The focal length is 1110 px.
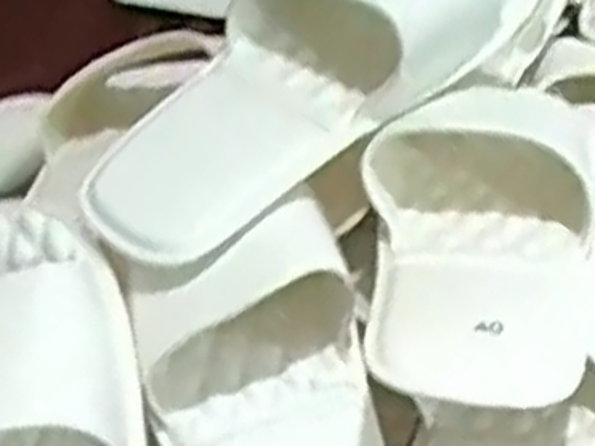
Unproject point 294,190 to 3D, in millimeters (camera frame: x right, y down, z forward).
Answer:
(-1, -14, 456)

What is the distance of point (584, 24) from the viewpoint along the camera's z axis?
707 mm

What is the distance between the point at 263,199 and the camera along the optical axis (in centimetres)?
45.6

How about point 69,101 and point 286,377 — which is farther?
point 69,101

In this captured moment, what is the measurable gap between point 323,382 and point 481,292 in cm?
8.7

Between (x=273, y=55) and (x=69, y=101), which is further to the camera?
(x=69, y=101)

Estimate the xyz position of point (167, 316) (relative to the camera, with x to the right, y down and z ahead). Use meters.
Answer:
(-0.052, 0.038, 0.449)

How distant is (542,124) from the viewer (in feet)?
1.632

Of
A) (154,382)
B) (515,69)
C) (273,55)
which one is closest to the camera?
(154,382)

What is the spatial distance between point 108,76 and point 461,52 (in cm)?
24.5

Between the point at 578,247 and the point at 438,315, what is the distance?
84 mm

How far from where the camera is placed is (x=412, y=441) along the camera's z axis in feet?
1.508

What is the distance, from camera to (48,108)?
62.9 cm

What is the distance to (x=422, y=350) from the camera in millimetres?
384

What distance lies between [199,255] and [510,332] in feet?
0.428

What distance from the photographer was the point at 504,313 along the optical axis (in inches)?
15.99

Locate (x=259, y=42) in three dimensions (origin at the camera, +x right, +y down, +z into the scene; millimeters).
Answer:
(-18, -83, 508)

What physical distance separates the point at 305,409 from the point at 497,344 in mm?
104

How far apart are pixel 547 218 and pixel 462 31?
0.301 feet

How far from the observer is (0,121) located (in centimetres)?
65.5

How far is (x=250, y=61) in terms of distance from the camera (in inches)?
20.08

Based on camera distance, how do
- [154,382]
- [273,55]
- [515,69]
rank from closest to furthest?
[154,382] < [273,55] < [515,69]

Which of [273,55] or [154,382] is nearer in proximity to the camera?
[154,382]
